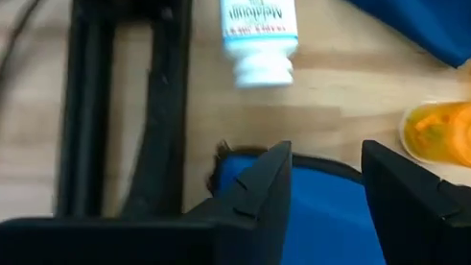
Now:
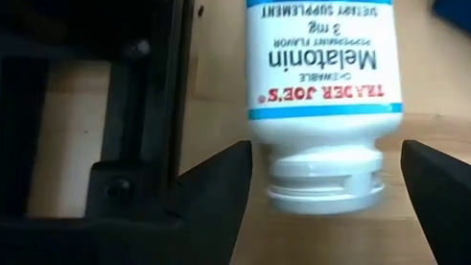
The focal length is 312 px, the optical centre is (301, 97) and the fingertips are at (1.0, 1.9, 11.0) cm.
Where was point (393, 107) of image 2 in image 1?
[292, 37]
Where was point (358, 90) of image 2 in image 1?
[272, 28]
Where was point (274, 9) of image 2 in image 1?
out of view
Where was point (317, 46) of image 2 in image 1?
[252, 7]
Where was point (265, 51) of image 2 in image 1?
[227, 10]
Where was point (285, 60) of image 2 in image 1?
[237, 15]
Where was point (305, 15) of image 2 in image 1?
out of view
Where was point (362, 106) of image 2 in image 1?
[275, 35]
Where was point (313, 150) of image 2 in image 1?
[253, 57]
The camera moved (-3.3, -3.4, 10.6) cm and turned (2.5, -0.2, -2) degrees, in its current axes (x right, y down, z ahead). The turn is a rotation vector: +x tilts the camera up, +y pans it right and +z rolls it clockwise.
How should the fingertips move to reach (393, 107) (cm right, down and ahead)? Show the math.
Match in image 1: (292, 37)
Lens distortion: small
Without the rotation = (292, 37) rotated by (-2.5, 0.2, 2) degrees = (295, 51)
Disparity in x = 295 − 393 = -98 px
Pixels from centre = 295 − 301 = -6 px
Depth = (focal length × move right − pixels from centre × move ahead) / disparity = (312 × (-3.3) − (-6) × 10.6) / (-98) = (-1029.6 − (-63.6)) / (-98) = -966 / (-98) = 9.9 cm
Right of the camera = (x − centre x) × depth / focal length = (393 − 301) × 9.9 / 312 = 2.9 cm
Down from the camera = (y − centre y) × depth / focal length = (107 − 97) × 9.9 / 312 = 0.3 cm
From the fingertips = (right, down, depth) − fingertips = (2.9, 0.3, 9.9) − (1.0, 1.9, 11.0) = (1.9, -1.6, -1.1) cm
If I closed now, would that point be between the fingertips? no
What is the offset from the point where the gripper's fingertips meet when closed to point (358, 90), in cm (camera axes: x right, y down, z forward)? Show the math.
Match in image 1: (272, 28)
Lens distortion: small
Without the rotation = (272, 28) rotated by (-2.5, 0.2, 2) degrees = (276, 41)
Disparity in x = 276 − 358 = -82 px
Pixels from centre = 276 − 301 = -25 px
Depth = (focal length × move right − pixels from centre × move ahead) / disparity = (312 × (-3.3) − (-25) × 10.6) / (-82) = (-1029.6 − (-265)) / (-82) = -764.6 / (-82) = 9.3 cm
Right of the camera = (x − centre x) × depth / focal length = (358 − 301) × 9.3 / 312 = 1.7 cm
Down from the camera = (y − centre y) × depth / focal length = (90 − 97) × 9.3 / 312 = -0.2 cm
From the fingertips = (right, down, depth) − fingertips = (1.7, -0.2, 9.3) − (1.0, 1.9, 11.0) = (0.7, -2.1, -1.7) cm
If I closed now, would that point be between the fingertips? no
